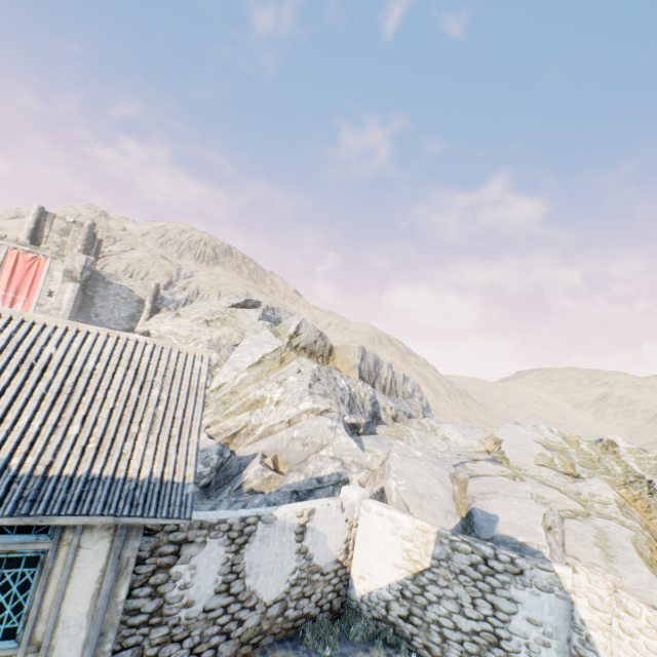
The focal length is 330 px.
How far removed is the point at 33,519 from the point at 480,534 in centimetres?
1050

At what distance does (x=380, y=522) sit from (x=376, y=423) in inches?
673

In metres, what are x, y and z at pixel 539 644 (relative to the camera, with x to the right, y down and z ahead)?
(4.77, 7.14, 7.43)

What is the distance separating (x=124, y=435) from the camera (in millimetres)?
6172

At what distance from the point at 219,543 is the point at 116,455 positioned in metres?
2.94

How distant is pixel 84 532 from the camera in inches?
212

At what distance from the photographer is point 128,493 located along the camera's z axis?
554 cm

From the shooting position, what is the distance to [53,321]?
7.03m

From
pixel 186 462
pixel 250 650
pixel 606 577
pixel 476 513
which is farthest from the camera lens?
pixel 476 513

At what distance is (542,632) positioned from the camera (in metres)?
7.46

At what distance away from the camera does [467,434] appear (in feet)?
67.1

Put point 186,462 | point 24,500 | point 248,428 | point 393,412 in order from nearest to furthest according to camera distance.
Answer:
point 24,500
point 186,462
point 248,428
point 393,412

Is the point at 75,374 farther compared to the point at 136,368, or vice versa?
the point at 136,368

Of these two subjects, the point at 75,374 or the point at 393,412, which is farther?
the point at 393,412

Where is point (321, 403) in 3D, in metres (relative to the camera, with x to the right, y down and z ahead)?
(-0.39, 4.44, 19.31)

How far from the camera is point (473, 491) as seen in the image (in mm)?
11805

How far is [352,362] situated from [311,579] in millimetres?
23156

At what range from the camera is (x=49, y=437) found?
5621 millimetres

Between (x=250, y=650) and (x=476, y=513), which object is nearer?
(x=250, y=650)

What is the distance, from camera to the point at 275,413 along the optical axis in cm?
1908

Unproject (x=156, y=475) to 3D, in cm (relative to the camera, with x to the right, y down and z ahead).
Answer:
(-312, 267, 595)

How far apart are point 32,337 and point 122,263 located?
76824 millimetres

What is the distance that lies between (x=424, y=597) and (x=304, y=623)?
125 inches
